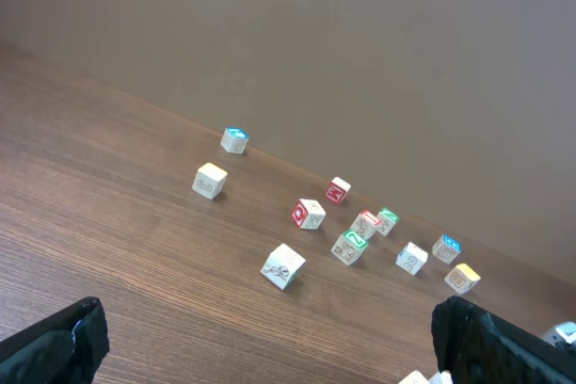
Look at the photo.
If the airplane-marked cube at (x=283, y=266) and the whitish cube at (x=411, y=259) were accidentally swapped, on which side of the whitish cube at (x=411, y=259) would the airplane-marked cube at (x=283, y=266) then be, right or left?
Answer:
right
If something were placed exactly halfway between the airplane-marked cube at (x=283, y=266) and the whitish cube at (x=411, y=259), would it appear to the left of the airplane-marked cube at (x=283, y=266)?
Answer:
no
